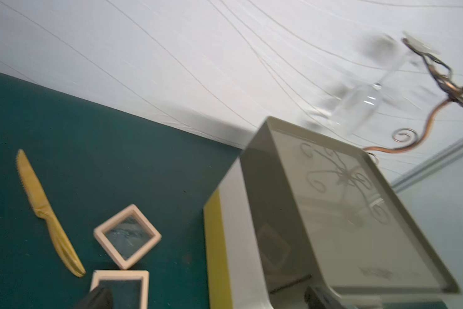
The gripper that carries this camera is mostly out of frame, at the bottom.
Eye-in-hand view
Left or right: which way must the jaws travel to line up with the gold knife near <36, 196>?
left

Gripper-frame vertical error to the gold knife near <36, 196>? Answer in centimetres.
6.5 down

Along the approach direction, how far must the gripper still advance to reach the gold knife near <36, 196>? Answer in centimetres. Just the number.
19.8

